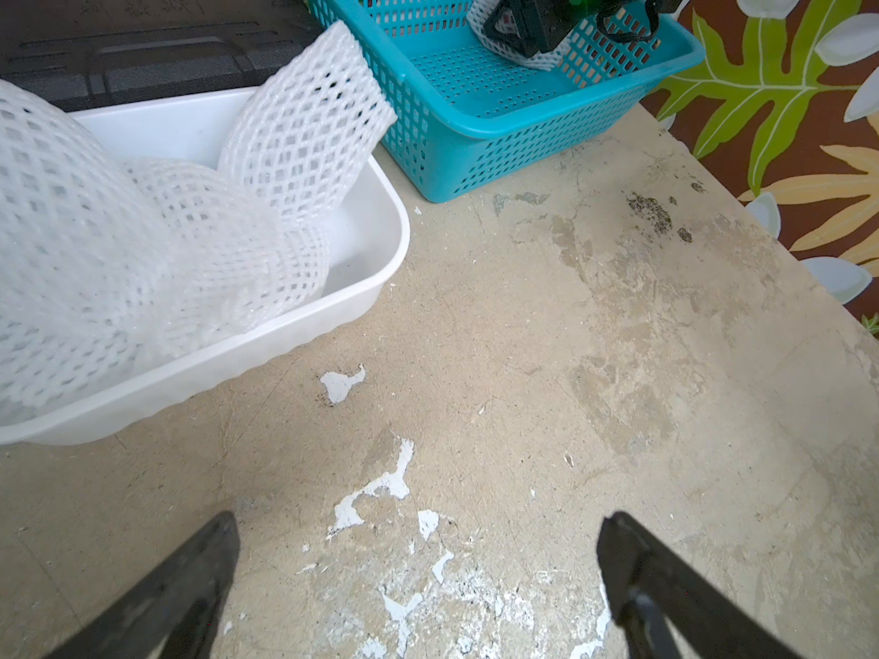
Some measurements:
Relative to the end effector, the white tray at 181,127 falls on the left.
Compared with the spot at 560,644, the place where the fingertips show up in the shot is higher.
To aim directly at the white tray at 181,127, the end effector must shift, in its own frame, up.
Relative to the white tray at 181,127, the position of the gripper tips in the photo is lower.
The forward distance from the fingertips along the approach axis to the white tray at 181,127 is 19.9 cm.
